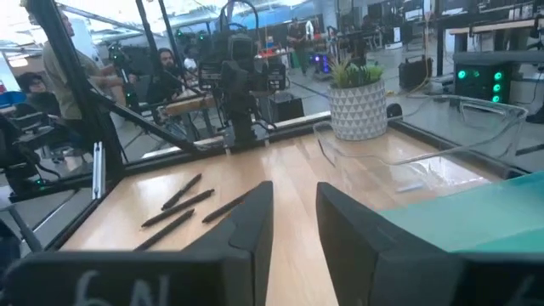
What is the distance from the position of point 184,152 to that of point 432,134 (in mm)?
631

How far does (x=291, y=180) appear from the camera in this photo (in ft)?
1.782

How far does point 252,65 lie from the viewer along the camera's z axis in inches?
23.61

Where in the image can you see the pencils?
(225, 207)

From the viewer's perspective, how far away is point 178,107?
2070 millimetres

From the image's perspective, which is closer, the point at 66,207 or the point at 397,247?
the point at 397,247

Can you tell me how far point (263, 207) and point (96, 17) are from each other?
340.5 cm

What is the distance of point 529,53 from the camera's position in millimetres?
2374

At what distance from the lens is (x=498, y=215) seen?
12.15 inches

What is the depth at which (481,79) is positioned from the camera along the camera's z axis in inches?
103.98

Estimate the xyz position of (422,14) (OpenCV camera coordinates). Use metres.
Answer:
(2.007, -1.843, 3.652)

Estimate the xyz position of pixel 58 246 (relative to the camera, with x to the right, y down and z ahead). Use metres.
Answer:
(-0.391, 0.170, 0.497)

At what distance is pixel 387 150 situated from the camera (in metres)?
0.576

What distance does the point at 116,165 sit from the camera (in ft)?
2.516

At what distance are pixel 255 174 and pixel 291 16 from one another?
3431 mm

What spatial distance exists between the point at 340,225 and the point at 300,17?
3886 mm

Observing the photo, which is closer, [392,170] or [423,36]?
[392,170]

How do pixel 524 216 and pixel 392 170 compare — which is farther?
pixel 392 170
